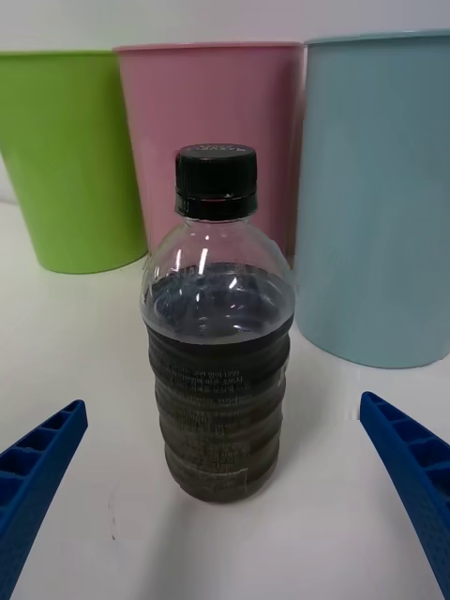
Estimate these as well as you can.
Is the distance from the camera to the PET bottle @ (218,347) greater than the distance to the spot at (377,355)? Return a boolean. False
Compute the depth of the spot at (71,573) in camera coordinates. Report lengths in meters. Approximately 0.180m
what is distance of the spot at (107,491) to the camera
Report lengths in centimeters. Approximately 21.4cm
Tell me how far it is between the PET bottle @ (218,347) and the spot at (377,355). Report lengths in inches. Approximately 7.7in
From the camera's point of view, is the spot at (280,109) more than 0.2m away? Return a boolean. True
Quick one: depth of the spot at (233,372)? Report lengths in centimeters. Approximately 14.7cm
